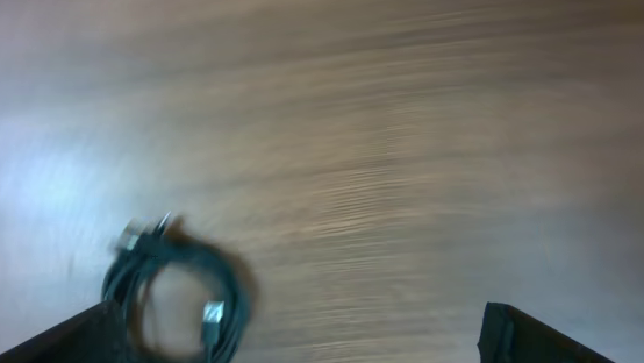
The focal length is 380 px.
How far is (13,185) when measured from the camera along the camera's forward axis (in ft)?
1.033

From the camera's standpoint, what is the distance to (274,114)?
12.63 inches

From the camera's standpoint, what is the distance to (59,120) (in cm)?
32.2

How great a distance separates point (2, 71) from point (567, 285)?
1.693ft

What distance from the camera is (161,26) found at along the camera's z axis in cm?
33.2

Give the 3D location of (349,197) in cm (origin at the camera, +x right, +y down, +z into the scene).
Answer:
(2.2, 1.3, 31.2)

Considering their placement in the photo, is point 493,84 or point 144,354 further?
point 493,84

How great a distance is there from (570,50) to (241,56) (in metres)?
0.281

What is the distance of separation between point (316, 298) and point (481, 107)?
0.209 meters

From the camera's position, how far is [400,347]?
0.975ft

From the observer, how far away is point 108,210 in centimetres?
31.2

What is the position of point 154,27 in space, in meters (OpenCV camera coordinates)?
(-0.151, -0.138, 0.331)

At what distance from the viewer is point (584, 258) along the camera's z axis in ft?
0.998

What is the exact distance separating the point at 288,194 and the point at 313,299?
8.7cm

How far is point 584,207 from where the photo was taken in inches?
12.17

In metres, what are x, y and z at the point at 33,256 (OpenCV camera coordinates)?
(-0.244, 0.063, 0.307)

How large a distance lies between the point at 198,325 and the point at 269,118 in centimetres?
18.0

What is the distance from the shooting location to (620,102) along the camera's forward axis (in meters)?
0.319

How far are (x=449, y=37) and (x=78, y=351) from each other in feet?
1.110

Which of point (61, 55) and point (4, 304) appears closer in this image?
point (4, 304)
